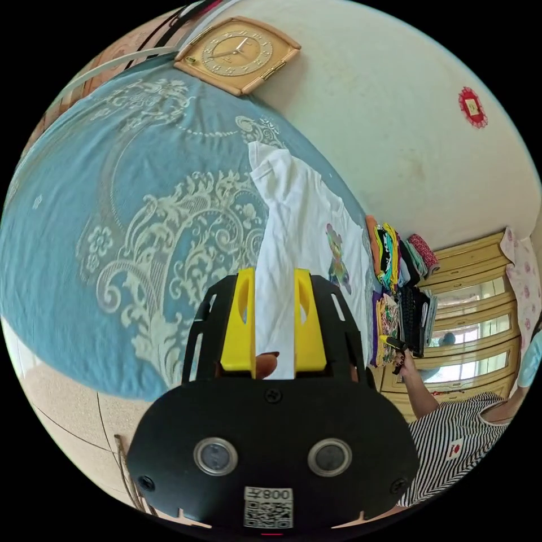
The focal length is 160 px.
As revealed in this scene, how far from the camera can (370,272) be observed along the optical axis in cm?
90.6

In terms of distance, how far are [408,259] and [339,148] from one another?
1.16 meters

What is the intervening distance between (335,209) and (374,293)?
1.853ft

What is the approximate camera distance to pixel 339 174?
2.876 ft

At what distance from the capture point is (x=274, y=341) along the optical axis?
318mm

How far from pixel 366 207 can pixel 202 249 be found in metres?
1.36

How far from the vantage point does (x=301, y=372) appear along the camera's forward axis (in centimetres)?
6.2

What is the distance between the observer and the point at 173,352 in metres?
0.19

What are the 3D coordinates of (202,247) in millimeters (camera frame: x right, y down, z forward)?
(-124, -52, 260)

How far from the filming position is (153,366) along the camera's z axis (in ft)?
0.54

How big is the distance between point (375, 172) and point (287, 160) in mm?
748

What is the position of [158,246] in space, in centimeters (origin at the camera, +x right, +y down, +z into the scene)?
(-18.1, -4.7, 20.9)

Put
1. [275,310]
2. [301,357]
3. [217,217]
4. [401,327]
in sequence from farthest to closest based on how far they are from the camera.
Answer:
[401,327] > [275,310] > [217,217] > [301,357]

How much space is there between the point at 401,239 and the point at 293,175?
1.64m

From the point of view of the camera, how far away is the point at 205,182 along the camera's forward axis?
0.28m

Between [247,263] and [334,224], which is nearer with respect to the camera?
[247,263]

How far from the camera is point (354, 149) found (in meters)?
0.68

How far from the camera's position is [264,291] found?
0.32m

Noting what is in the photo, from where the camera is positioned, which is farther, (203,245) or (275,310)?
(275,310)

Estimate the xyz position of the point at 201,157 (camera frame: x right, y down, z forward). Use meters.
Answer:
(-0.165, -0.270, 0.279)

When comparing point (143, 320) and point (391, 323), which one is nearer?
point (143, 320)

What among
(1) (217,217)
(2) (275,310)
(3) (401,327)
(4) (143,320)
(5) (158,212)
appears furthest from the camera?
(3) (401,327)

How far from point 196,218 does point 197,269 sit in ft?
0.32
